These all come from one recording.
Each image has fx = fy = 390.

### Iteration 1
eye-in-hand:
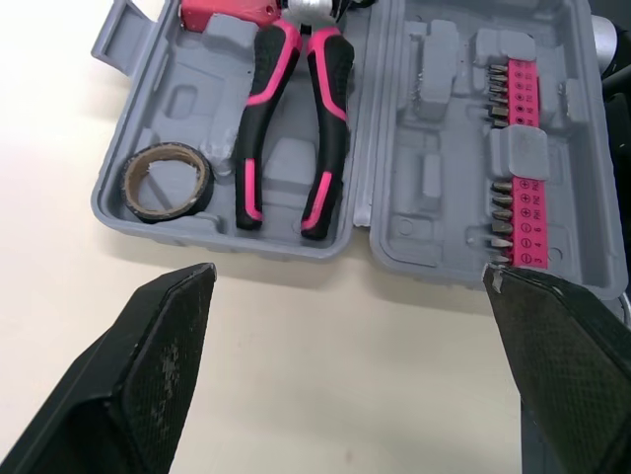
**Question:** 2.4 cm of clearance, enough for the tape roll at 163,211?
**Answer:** nope


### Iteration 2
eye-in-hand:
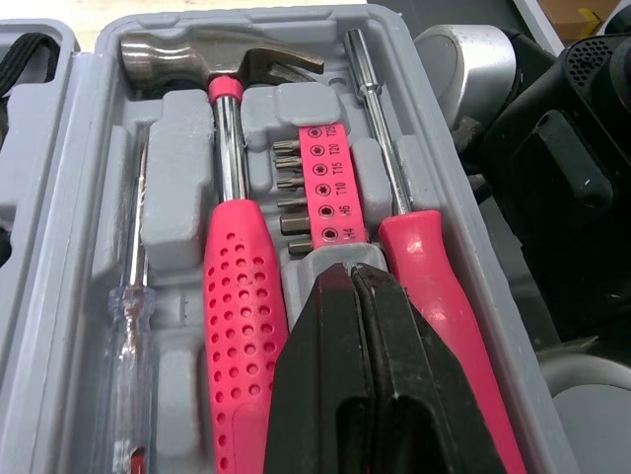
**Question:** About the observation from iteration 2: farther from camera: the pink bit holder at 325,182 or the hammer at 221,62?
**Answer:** The farther one is the hammer.

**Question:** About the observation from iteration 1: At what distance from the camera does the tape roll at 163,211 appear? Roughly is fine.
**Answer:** I'd say 18 cm.

